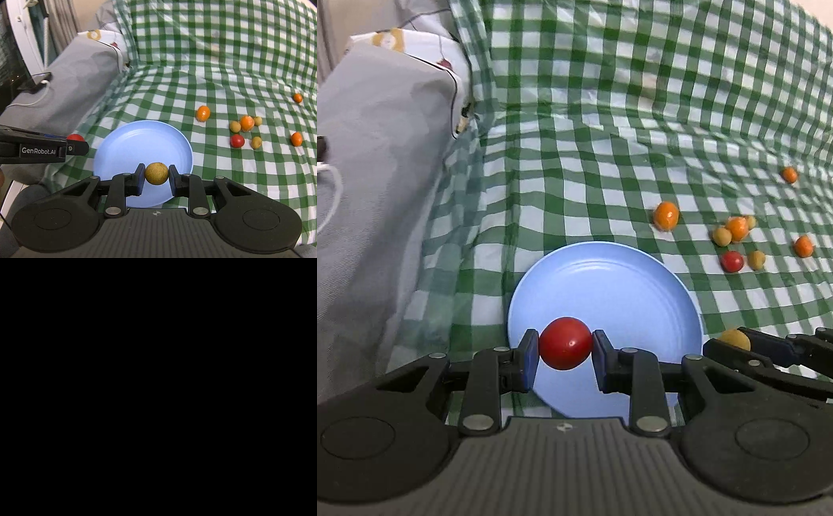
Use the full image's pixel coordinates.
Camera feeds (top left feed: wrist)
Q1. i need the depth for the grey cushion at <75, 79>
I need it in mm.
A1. About 345 millimeters.

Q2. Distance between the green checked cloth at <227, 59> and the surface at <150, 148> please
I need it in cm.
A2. The distance is about 47 centimeters.

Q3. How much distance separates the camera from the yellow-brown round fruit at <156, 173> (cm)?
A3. Maybe 13 centimeters.

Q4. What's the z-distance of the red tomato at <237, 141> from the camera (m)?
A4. 0.29 meters, roughly.

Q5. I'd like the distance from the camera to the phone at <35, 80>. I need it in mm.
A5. Close to 278 millimeters.

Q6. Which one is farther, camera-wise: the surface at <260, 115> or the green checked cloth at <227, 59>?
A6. Farther: the green checked cloth at <227, 59>

